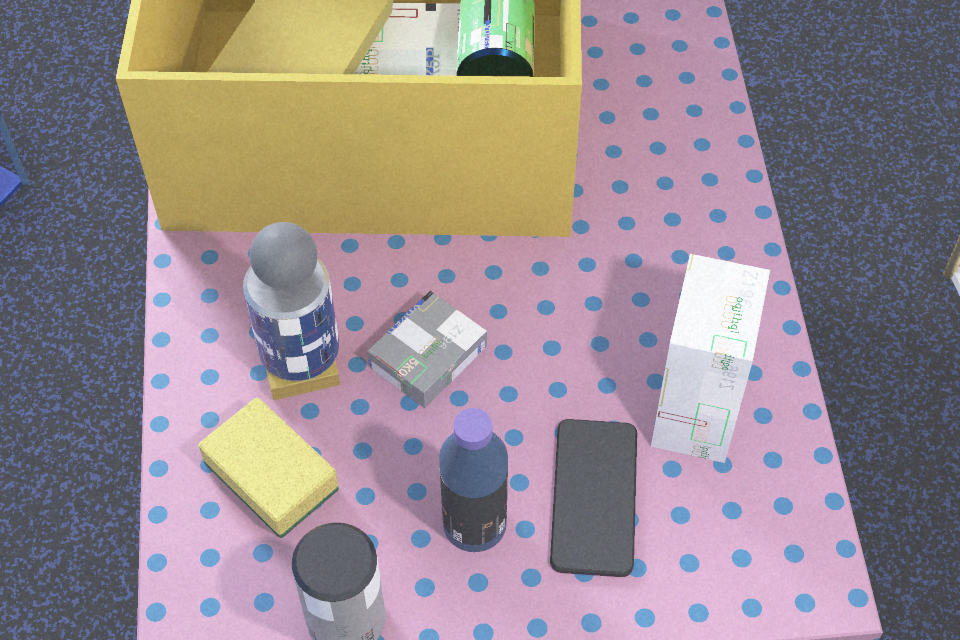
In this photo, does the spot at (233, 488) lie less than 2 metres from the point the shot was taken from? (Y/N)

Y

Compared with the spot at (56, 223), is the can at (496, 38) closer to the camera? (Y/N)

Y

From the camera, how far is the spot at (267, 219), in m? Just the number.

1.49

Let me know the depth of the phone at (594, 498). In m, please. Just the number.

1.34

